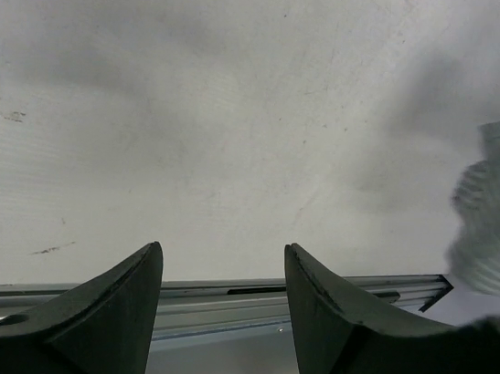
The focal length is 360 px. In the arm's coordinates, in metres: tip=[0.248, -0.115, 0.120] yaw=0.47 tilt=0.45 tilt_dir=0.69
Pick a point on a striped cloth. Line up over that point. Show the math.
Striped cloth: at (491, 201)
Where the gripper would land: (155, 120)
Offset right in the picture ≈ 0.176 m
Offset up in the picture ≈ -0.036 m
Picture right, in the arm's axes = (cos(yaw), sin(yaw)) = (cos(0.47), sin(0.47)) = (0.892, 0.453)
Picture up, in the arm's axes = (-sin(yaw), cos(yaw)) = (-0.453, 0.892)
Move = offset right × picture right + offset up × picture up = 0.176 × (0.892, 0.453) + (-0.036) × (-0.453, 0.892) = (0.173, 0.048) m
New position = tip + move = (0.248, -0.115) + (0.173, 0.048) = (0.421, -0.067) m
Length of the move = √(0.173² + 0.048²) = 0.180 m
Lined up already (within 0.02 m)? 0.180 ≥ 0.02, so no
